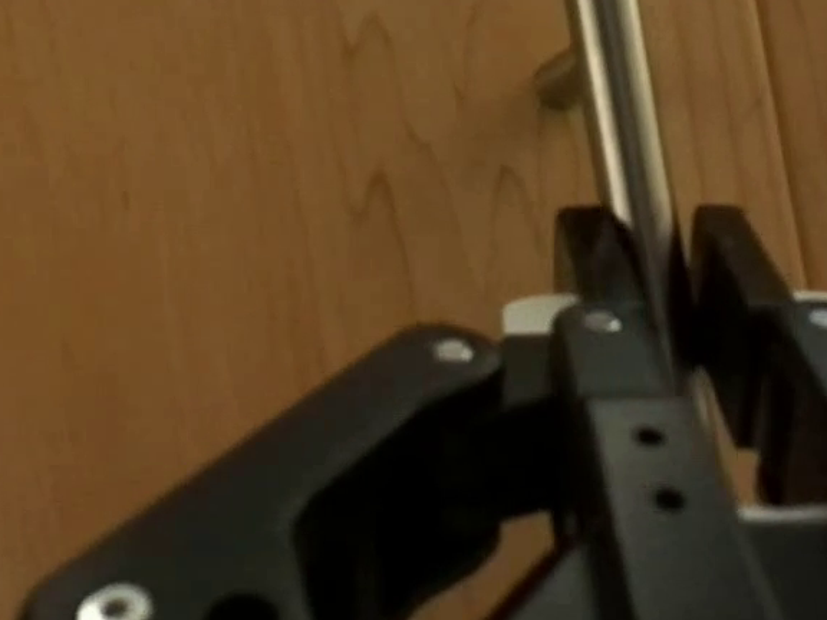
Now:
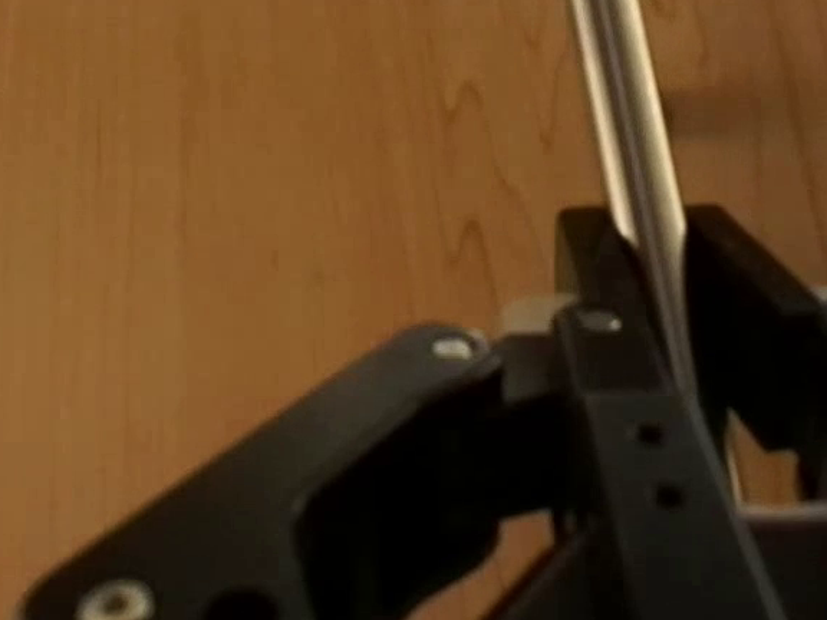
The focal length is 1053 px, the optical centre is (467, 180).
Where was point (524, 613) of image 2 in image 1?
on the gripper
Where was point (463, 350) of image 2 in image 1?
on the gripper
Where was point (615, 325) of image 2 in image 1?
on the gripper
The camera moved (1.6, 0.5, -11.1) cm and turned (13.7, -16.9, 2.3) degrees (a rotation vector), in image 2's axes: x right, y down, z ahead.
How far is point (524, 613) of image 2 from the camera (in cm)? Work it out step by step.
In image 1: it moves with the camera, so can't triangulate
Depth ≈ 8.5 cm
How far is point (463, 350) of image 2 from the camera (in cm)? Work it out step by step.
In image 1: it moves with the camera, so can't triangulate
Depth ≈ 12.0 cm
